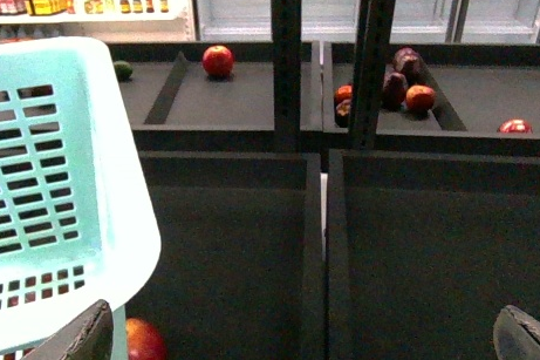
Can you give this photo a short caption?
Basket beside nearly empty produce bins
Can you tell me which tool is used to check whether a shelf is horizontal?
A spirit level
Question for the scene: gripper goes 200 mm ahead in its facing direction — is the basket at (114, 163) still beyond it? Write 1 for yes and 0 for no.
0
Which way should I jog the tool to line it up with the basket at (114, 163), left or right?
left
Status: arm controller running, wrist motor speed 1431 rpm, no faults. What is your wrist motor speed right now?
1431 rpm
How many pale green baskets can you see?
One
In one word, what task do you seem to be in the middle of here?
Shopping
